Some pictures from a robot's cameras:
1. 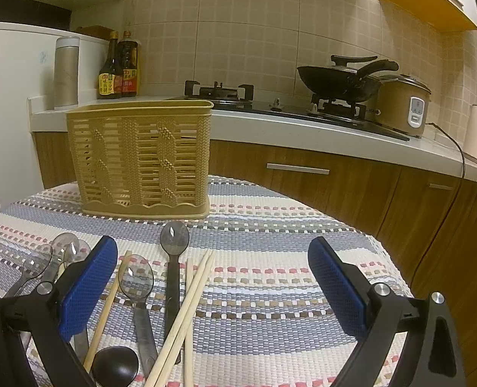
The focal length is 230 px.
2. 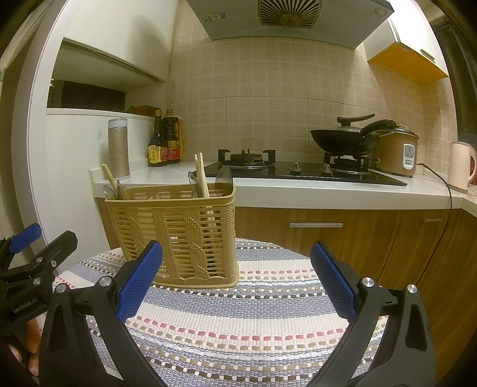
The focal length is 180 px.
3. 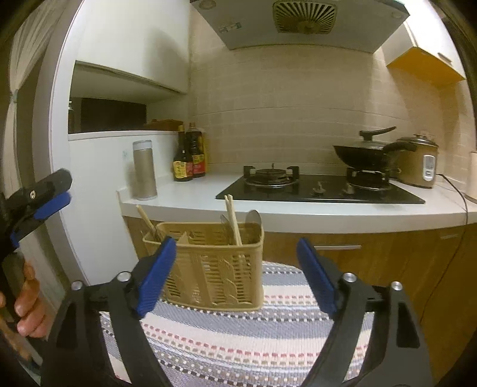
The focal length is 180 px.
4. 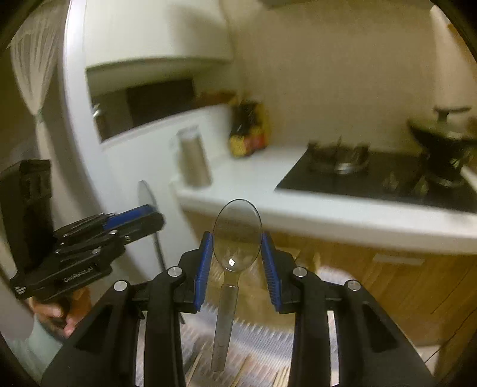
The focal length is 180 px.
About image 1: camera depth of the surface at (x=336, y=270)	0.08 m.
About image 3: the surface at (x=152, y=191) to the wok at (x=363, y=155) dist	0.75 m.
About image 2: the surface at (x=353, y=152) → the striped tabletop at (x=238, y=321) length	0.66 m.
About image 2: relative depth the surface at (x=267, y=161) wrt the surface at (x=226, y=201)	0.51 m.
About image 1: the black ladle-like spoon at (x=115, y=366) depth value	0.12 m.
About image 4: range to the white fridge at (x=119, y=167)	0.45 m.
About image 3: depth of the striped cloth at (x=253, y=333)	0.22 m.
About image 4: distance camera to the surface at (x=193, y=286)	0.07 m.
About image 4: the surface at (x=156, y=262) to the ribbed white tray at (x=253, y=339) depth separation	0.33 m.
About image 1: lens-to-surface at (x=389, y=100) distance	0.78 m.
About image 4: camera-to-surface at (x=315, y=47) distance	0.57 m.
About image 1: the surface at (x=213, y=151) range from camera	0.47 m.
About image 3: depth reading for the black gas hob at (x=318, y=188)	0.53 m.
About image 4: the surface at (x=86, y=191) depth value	0.44 m.
